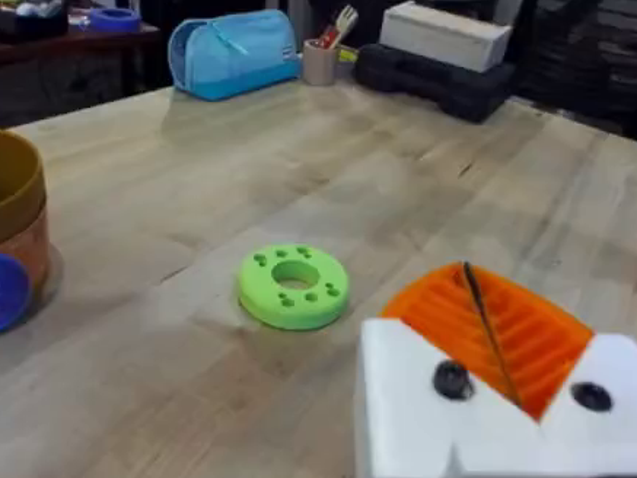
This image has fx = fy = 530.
### Is point (56, 316) further away from the camera than point (630, 212)?
[A] No [B] Yes
[A] No

### Ranking point (248, 16) and point (451, 261) by distance from the camera, which comes out farther?
[A] point (248, 16) [B] point (451, 261)
[A] point (248, 16)

### Depth comparison between point (607, 182) and point (188, 467): which is farther?
[A] point (188, 467) [B] point (607, 182)
[B] point (607, 182)

### the camera and point (302, 200) less than 0.3 m apart?
[A] Yes [B] No
[B] No

